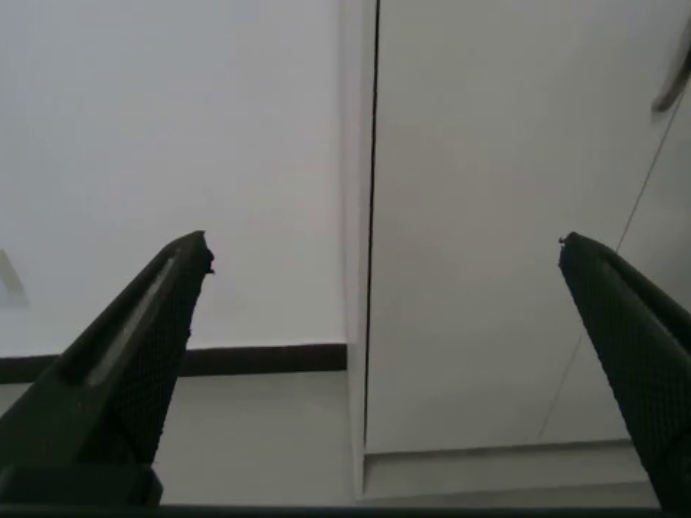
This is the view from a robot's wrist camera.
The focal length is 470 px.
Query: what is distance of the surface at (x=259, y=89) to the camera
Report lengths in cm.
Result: 53.7 cm from the camera.
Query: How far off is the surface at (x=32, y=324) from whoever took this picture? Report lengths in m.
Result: Maybe 0.690 m.
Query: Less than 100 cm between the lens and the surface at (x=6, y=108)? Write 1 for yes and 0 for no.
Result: 1
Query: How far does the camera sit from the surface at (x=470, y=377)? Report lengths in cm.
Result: It's about 48.9 cm away.
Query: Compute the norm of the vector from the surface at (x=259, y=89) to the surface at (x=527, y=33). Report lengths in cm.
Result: Around 32.9 cm.
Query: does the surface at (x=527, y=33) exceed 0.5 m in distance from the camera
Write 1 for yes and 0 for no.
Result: 0
